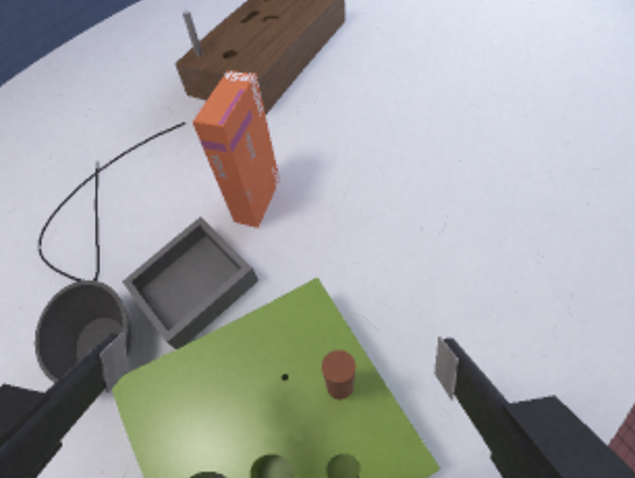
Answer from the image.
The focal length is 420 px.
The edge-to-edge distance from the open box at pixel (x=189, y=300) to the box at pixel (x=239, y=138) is 0.8 inches.
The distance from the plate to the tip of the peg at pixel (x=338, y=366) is 2.3 inches.
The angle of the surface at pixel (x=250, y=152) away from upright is 0 deg.
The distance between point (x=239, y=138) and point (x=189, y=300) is 5.0 inches.
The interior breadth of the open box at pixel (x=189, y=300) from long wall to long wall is 2.1 inches.
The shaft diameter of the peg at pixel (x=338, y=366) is 0.6 inches.
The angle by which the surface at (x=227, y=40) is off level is 1 deg.
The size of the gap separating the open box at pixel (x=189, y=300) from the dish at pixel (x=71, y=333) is 0.4 inches.
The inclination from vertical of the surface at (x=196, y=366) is 90 deg.
